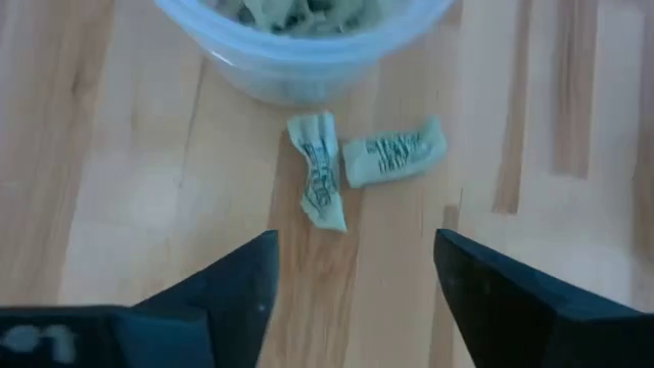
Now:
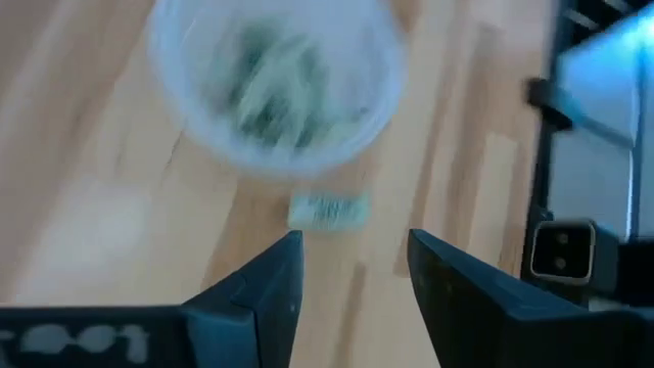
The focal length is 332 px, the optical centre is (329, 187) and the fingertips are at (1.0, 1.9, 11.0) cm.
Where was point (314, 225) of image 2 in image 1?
[383, 174]
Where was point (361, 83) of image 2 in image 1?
out of view
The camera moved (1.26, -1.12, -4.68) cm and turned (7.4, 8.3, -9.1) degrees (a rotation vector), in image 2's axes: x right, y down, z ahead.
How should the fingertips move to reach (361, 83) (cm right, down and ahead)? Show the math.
In image 1: out of view, so can't triangulate
Depth: about 16.9 cm
Right of the camera = (x - centre x) * depth / focal length = (361 - 329) * 16.9 / 332 = 1.6 cm
Down from the camera = (y - centre y) * depth / focal length = (83 - 187) * 16.9 / 332 = -5.3 cm
Offset = (right, down, depth) - fingertips = (1.6, -5.3, 16.9) - (1.0, 1.9, 11.0) = (0.6, -7.2, 5.9) cm
Between the fingers? no
